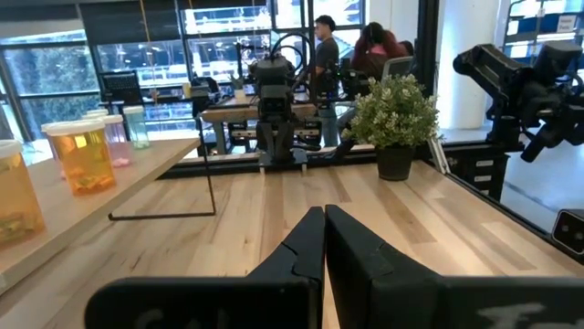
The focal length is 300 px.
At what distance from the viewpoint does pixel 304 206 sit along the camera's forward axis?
1.842 ft

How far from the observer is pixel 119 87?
381.2cm

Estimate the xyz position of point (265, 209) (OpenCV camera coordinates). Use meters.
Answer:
(-0.055, 0.080, 0.559)

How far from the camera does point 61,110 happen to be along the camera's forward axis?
13.896 ft

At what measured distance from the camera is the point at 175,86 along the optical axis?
162.46 inches

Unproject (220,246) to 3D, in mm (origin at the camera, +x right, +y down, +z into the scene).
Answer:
(-113, 120, 448)

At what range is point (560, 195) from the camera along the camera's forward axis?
2.41 metres

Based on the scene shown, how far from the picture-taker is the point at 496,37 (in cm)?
413.6

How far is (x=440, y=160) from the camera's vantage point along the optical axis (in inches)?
27.27

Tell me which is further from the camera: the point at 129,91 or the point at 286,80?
the point at 129,91

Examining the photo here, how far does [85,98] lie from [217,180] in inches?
181.49

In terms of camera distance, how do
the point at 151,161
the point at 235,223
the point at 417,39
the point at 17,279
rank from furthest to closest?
the point at 417,39 > the point at 235,223 > the point at 151,161 > the point at 17,279

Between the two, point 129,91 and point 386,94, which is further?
point 129,91

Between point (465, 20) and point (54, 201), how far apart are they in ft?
16.38

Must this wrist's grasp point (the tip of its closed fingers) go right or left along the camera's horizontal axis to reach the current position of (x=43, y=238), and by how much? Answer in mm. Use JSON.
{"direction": "left", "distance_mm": 184}

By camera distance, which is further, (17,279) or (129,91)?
(129,91)

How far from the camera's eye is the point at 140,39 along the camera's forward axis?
404.0cm

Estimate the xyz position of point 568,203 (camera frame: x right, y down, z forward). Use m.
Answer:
(2.125, 0.278, 2.268)

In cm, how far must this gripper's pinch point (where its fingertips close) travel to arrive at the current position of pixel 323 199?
47.8

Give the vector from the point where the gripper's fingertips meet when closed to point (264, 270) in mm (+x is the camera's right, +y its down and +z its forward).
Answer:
(-17, 2, -48)

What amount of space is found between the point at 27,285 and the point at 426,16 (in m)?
0.87

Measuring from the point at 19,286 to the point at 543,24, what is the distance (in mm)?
5676

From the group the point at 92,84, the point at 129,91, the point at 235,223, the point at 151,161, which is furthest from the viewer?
the point at 92,84

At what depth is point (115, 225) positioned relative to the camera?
0.54m

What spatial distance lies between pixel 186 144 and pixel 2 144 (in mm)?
264

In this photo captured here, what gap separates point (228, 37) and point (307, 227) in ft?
14.81

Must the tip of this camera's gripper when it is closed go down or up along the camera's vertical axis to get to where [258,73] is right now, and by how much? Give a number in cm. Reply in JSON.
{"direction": "up", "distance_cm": 20.5}
